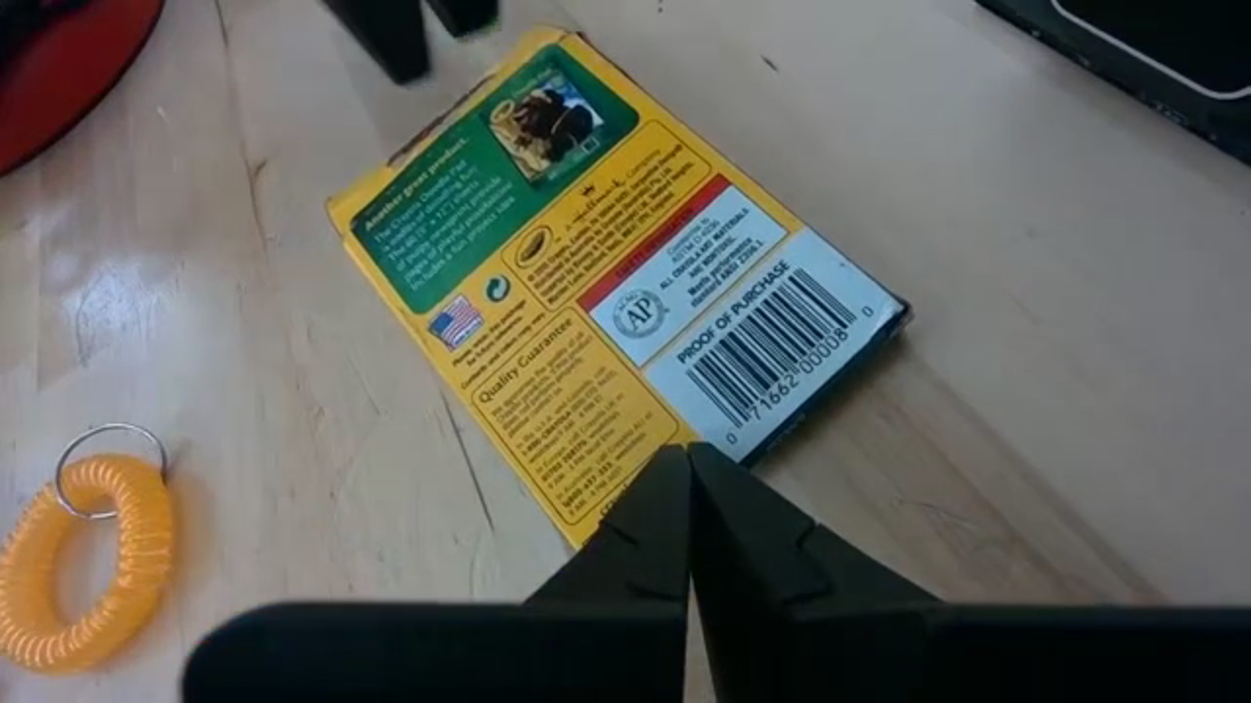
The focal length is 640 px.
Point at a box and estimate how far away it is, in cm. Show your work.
Location: (636, 313)
Edges: (462, 397), (737, 168)
Size in the image = √((737 − 462)² + (397 − 168)²) = 358 px
Actual size ≈ 6.9 cm
Distance from the camera = focal length × actual size ÷ size in the image = 640 × 6.9 ÷ 358 = 12.3 cm
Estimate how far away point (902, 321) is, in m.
0.103
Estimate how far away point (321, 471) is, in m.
0.138
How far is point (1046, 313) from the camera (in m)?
0.106
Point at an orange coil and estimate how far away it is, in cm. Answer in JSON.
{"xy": [53, 645], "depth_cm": 13.6}
